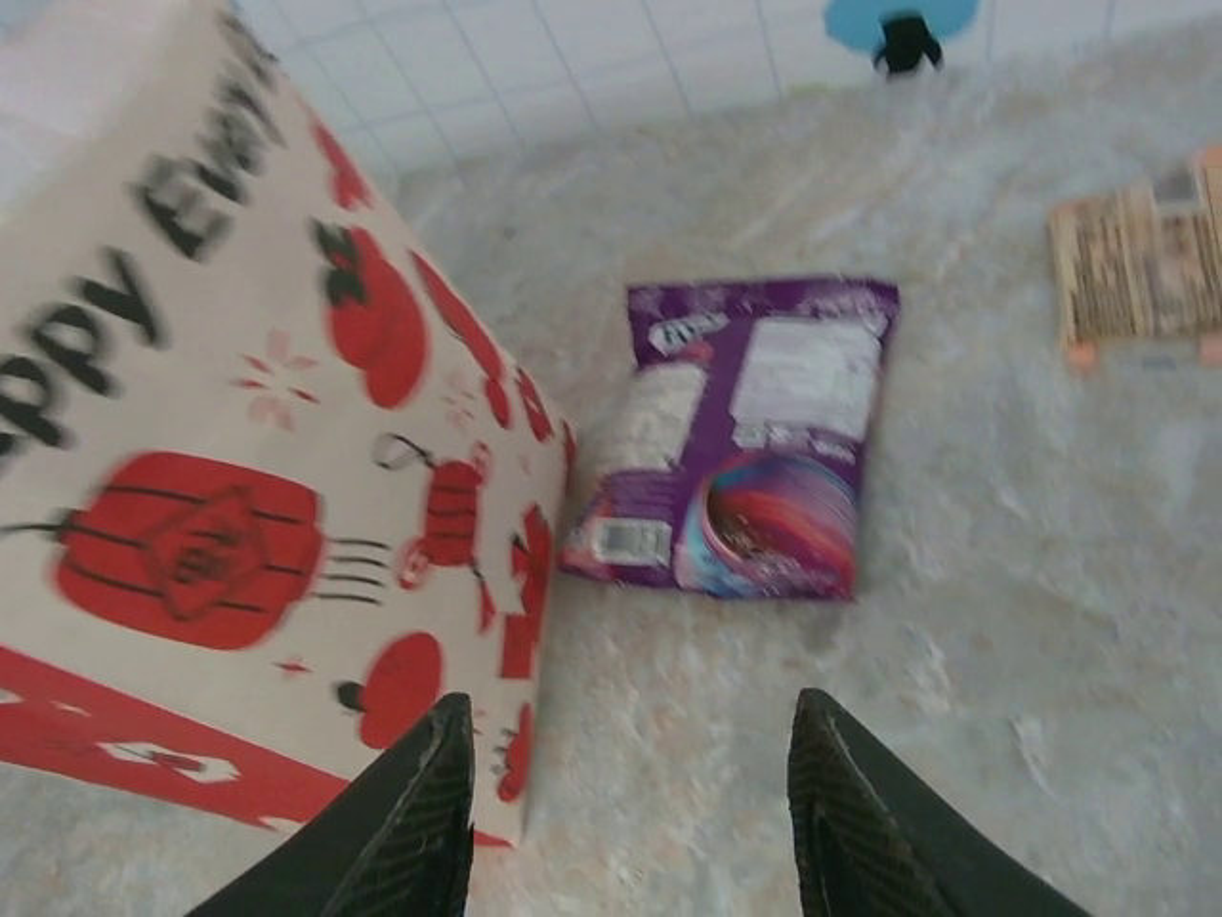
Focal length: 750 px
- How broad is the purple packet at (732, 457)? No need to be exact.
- Roughly 11 cm.
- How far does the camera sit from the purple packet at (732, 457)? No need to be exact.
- Roughly 32 cm.
